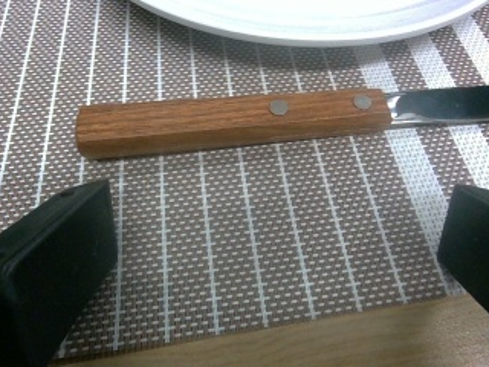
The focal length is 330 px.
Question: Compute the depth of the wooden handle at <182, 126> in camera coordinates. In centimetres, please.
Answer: 10.1 centimetres

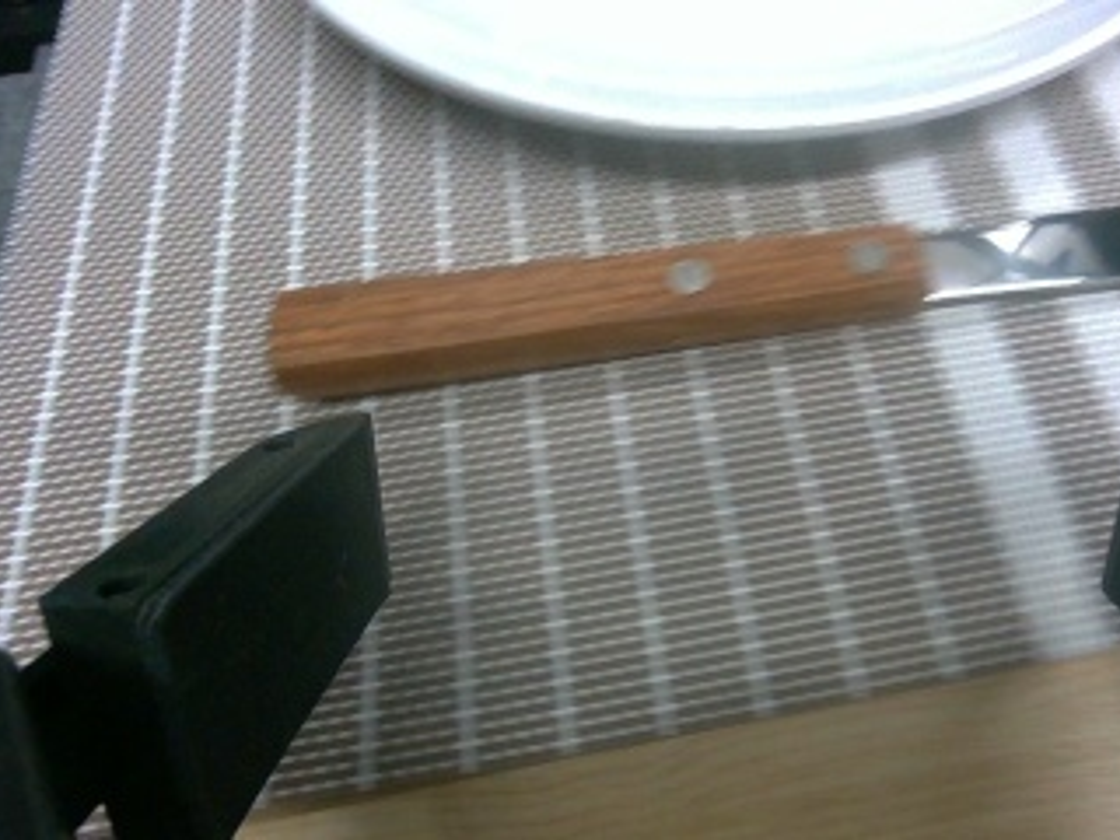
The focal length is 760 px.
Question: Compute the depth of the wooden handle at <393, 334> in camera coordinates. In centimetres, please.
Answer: 11.0 centimetres

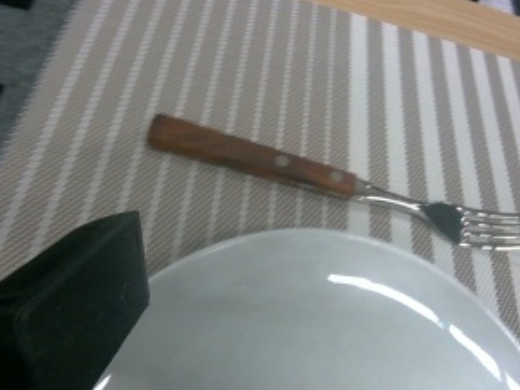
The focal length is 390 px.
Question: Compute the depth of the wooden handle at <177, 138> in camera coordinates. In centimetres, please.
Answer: 18.1 centimetres

